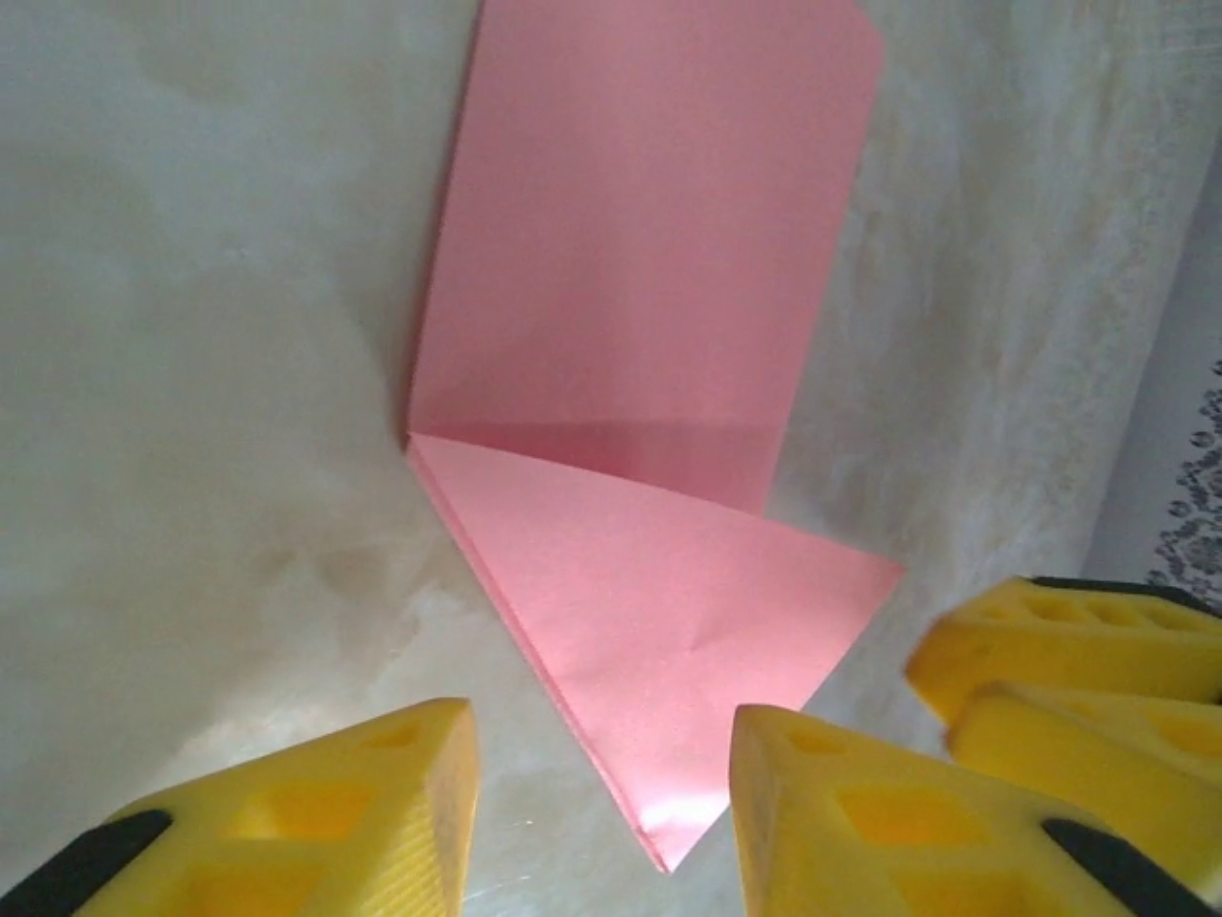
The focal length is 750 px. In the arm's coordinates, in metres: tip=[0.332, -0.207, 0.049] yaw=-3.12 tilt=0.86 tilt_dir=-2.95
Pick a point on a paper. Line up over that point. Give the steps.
Paper: at (655, 161)
Going straight down, the gripper lands at: (433, 637)
Error right in the picture ≈ 0.049 m
Error up in the picture ≈ 0.070 m
Picture right, in the arm's axes = (cos(yaw), sin(yaw)) = (cos(-3.12), sin(-3.12)) = (-1.000, -0.022)
Picture up, in the arm's axes = (-sin(yaw), cos(yaw)) = (0.022, -1.000)
Move = error right · picture right + error up · picture up = 0.049 · (-1.000, -0.022) + 0.070 · (0.022, -1.000) = (-0.047, -0.071) m
New position = tip + move = (0.332, -0.207) + (-0.047, -0.071) = (0.285, -0.278) m
Length of the move = √((-0.047)² + (-0.071)²) = 0.085 m
Lined up already (within 0.02 m)? 0.085 ≥ 0.02, so no
